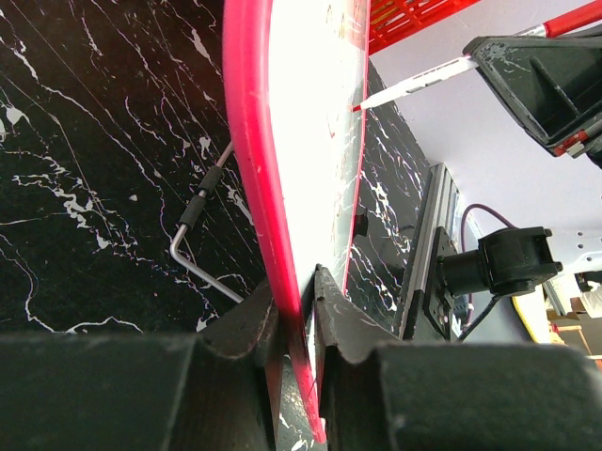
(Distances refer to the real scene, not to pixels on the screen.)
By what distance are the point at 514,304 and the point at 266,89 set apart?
948 mm

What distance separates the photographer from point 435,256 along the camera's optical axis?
1.812ft

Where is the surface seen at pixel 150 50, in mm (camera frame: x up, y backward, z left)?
(137, -279, 117)

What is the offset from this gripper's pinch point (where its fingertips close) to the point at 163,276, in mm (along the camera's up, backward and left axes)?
(-11, -86, 88)

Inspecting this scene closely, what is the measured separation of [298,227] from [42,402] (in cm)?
8.1

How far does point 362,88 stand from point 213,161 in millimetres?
129

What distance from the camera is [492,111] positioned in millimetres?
677

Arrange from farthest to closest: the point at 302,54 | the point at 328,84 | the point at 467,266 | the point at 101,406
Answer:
1. the point at 467,266
2. the point at 328,84
3. the point at 302,54
4. the point at 101,406

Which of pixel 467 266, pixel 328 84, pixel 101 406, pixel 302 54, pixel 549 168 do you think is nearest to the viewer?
pixel 101 406

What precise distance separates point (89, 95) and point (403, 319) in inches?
15.45

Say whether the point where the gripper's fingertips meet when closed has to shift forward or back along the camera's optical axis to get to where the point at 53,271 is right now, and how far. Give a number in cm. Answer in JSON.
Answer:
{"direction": "forward", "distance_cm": 4.1}

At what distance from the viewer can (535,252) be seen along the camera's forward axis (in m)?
0.470

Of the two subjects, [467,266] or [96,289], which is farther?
[467,266]

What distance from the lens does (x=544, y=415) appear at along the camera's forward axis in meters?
0.030

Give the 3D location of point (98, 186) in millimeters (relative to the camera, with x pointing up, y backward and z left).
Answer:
(26, -220, 124)

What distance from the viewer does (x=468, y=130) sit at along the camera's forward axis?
2.335ft

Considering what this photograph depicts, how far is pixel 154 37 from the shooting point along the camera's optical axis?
28.7 centimetres

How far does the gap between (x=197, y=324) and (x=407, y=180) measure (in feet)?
1.516

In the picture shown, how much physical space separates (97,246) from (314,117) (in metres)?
0.156

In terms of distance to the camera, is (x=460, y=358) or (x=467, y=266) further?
(x=467, y=266)

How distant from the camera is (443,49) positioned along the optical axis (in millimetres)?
642

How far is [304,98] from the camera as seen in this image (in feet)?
0.349

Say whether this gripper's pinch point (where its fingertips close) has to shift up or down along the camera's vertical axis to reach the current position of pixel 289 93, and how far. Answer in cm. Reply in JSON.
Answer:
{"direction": "up", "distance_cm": 5.2}

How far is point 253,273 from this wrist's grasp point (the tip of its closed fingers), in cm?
14.9

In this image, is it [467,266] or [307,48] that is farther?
[467,266]

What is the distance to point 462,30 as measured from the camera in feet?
2.014

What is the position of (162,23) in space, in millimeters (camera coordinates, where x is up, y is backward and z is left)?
(168, -297, 115)
